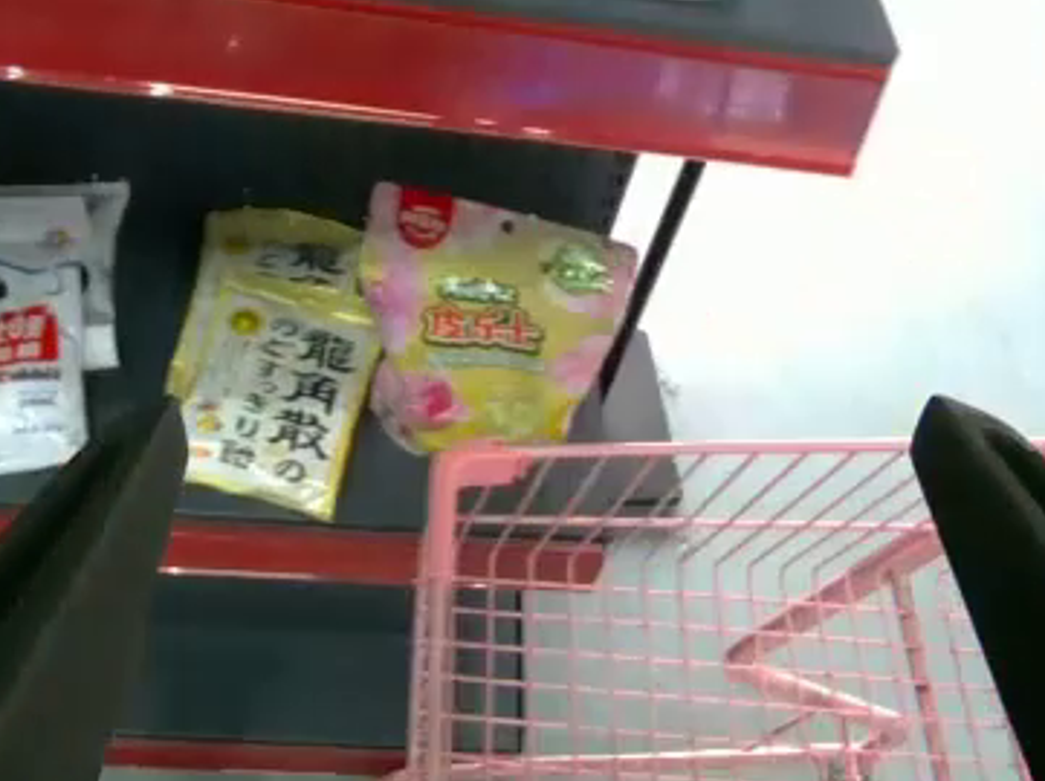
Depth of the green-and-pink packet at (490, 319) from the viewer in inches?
24.6in

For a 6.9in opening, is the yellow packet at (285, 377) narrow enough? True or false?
true

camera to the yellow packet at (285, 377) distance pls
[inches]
28.2in

